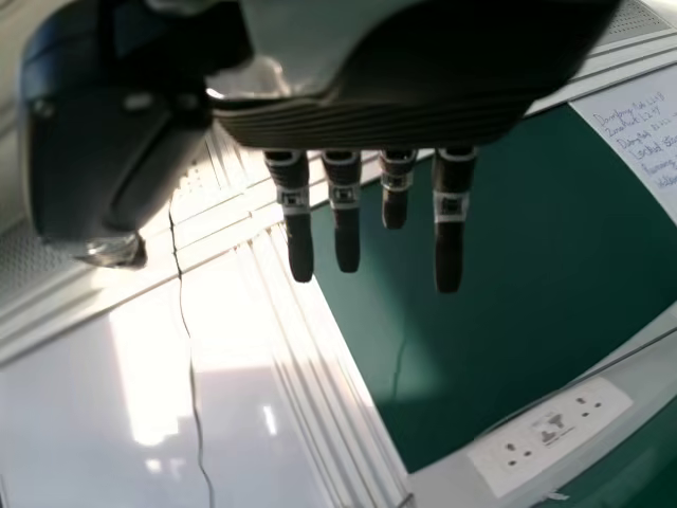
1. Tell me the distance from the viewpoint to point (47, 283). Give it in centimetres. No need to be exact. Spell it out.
seventy-one centimetres
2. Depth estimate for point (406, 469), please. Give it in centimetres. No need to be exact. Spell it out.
fifty-three centimetres
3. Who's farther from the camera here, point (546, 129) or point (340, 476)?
point (546, 129)
